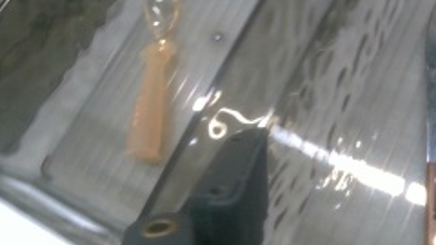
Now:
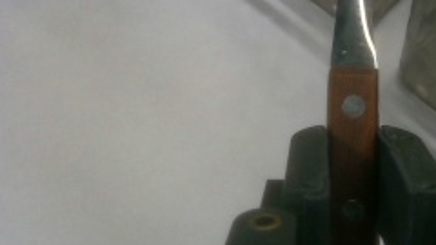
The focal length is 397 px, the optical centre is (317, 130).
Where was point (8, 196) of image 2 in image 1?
out of view
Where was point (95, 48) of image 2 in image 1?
out of view
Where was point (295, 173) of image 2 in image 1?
on the gripper
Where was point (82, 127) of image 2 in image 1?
out of view
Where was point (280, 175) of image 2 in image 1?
out of view
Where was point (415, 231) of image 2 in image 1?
on the gripper
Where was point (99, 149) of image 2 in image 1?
out of view
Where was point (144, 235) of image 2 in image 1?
out of view
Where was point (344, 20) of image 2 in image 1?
moved
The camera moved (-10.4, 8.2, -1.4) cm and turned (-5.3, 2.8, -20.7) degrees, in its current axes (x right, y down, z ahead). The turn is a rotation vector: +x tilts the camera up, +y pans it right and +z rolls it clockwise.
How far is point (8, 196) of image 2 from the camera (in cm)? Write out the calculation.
Match in image 1: out of view, so can't triangulate
Estimated depth: about 20.0 cm
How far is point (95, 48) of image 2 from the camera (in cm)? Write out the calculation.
Match in image 1: out of view, so can't triangulate
Estimated depth: about 22.9 cm
